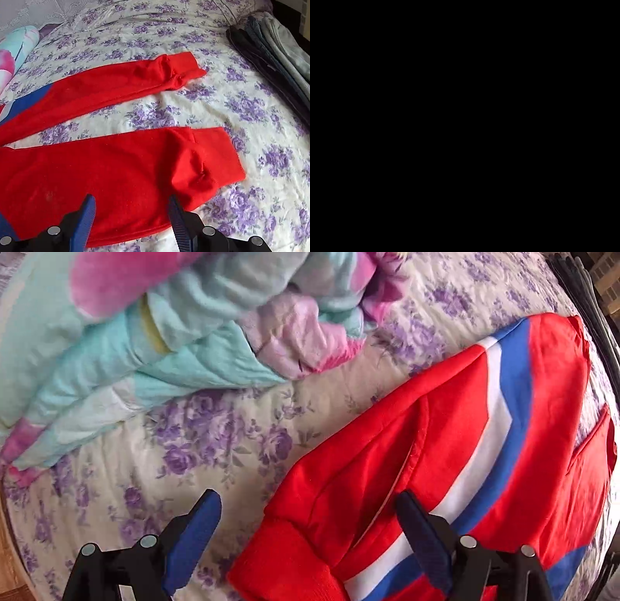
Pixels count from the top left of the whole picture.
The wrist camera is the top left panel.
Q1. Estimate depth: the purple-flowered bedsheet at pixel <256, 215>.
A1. About 14.9 cm

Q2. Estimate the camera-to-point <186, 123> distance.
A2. About 23.7 cm

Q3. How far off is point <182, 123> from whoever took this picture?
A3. About 23.8 cm

